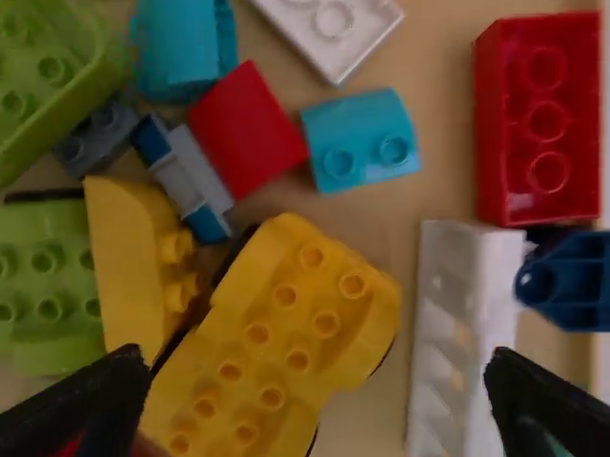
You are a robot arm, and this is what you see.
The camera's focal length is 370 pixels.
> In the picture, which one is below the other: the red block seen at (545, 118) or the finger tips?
the finger tips
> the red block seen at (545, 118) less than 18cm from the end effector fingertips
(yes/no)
yes
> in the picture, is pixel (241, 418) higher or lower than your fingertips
lower
